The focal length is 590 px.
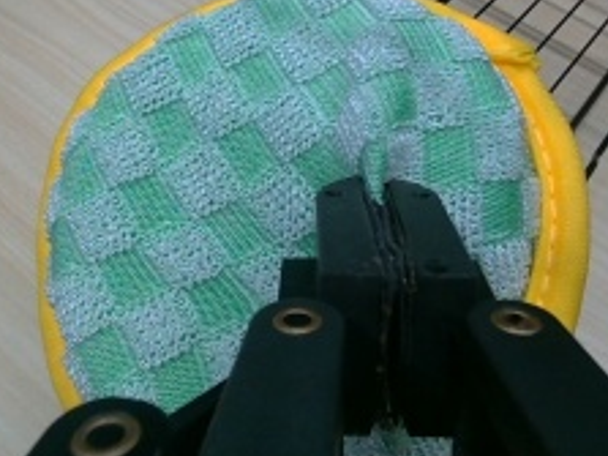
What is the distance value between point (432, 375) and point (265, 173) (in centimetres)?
6.2

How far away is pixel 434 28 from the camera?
0.448 feet

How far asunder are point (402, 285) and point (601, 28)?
0.324m

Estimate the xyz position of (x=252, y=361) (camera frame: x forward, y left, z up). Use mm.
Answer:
(65, 6, -14)

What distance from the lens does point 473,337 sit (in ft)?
0.228

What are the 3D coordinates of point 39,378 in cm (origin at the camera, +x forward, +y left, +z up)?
(23.6, 10.3, -5.8)

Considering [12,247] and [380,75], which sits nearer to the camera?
[380,75]

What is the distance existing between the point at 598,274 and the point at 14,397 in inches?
9.84

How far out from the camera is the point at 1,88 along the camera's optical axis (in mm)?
305

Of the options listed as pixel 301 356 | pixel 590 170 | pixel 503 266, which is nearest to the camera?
pixel 301 356

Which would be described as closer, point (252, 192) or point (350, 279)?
point (350, 279)

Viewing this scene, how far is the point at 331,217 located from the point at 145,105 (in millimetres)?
72

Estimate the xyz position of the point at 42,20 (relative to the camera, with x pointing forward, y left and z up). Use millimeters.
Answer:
(329, 147, 117)

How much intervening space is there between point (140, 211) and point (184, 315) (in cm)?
2.7

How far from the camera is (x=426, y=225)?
8.9cm

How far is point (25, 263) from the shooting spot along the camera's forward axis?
25.9 cm

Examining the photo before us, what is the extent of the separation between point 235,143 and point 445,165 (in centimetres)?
4.6

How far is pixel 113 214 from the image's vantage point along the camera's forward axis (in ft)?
0.437

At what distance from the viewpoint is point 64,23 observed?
1.076ft

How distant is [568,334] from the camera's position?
2.68 inches

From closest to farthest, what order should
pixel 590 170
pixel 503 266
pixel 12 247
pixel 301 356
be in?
1. pixel 301 356
2. pixel 503 266
3. pixel 12 247
4. pixel 590 170

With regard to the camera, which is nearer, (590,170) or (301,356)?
(301,356)

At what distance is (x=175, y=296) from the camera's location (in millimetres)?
122
